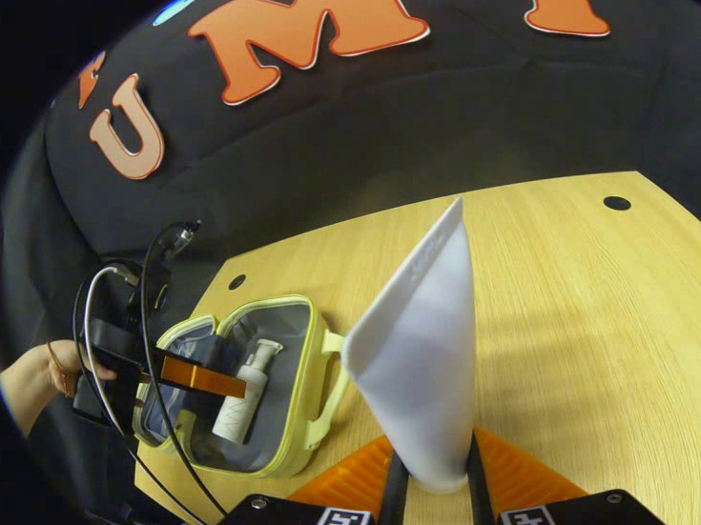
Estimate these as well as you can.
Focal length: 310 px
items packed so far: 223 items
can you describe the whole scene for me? a gripper with orange fingers is holding a white tube-like item above a light wooden table. on the left, a hand holds another gripper over a yellow-trimmed case. behind the table is a dark backdrop with big orange letters on it.
Find the depth of the point near (300, 376). Use a full sentence. The distance between the lens and the point near (300, 376) is 330 millimeters.
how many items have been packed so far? 223 items
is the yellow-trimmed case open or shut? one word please open
Which one is less deep in the scene, the white tube near (418, 356) or the point at (356, 466)? Use a full sentence. Between the white tube near (418, 356) and the point at (356, 466), the lens is nearest to the white tube near (418, 356).
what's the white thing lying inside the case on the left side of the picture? a pump bottle
Find the depth of the bottle near (245, 407). Use a full sentence. The distance from the camera to the bottle near (245, 407) is 389 millimeters.
What's the depth of the point at (498, 156) in this frame? Use a full sentence. The point at (498, 156) has a depth from the camera of 507 millimeters.
